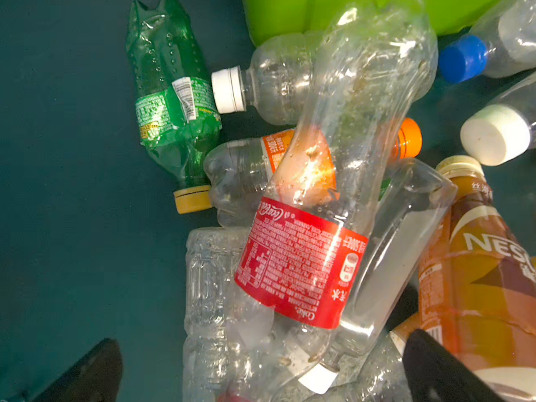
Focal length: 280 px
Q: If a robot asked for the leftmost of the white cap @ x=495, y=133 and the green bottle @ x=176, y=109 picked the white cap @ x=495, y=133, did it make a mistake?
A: Yes
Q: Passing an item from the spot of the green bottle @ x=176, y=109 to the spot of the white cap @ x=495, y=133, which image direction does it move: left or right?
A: Right
